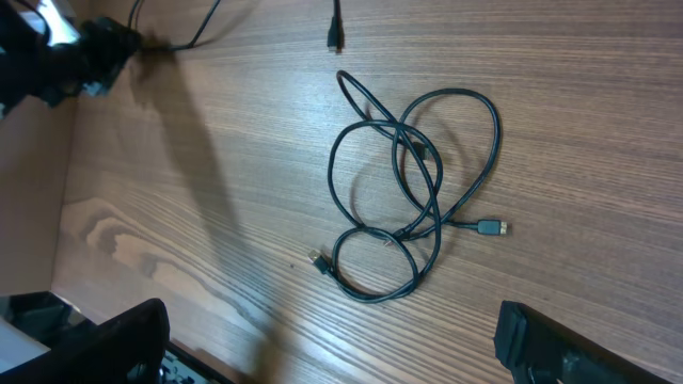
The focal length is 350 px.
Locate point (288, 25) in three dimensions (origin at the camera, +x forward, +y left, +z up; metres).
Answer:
(0.473, 0.068, 0.228)

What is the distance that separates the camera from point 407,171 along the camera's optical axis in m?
0.39

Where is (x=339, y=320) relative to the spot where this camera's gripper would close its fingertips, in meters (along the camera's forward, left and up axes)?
(0.330, -0.003, -0.124)

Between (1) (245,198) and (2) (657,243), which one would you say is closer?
(2) (657,243)

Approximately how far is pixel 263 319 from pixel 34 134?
1.970 ft

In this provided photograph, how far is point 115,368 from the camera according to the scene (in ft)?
0.24

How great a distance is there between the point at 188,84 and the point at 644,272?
624mm

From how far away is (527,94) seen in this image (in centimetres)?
33.7

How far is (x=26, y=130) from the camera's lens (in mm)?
659

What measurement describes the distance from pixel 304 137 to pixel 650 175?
1.166 feet

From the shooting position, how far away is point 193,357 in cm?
53.7

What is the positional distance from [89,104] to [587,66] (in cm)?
83.3

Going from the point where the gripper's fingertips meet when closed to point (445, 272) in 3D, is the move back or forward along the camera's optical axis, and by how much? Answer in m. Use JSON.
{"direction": "forward", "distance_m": 0.273}

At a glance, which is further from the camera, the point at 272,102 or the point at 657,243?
the point at 272,102

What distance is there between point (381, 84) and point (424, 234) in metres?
0.18

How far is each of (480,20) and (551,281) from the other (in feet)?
0.89

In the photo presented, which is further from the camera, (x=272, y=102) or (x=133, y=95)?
(x=133, y=95)

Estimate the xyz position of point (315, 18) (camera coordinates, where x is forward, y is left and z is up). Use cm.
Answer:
(45.4, 3.0, 22.8)

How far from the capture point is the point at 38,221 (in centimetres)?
70.6

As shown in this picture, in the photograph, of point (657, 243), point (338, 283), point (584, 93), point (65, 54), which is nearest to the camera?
point (657, 243)

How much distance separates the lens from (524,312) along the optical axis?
0.09 metres

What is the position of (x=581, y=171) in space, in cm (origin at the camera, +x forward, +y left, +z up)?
(31.5, -22.3, 1.9)

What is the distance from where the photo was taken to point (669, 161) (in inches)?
11.30

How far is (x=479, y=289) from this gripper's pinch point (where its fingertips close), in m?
0.30

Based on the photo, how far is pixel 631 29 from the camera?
30.1 centimetres

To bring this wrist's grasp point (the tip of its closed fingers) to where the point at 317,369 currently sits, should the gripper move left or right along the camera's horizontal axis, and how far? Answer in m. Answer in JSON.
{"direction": "left", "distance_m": 0.026}

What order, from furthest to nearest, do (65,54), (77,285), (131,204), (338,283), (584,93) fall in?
(77,285) → (131,204) → (65,54) → (338,283) → (584,93)
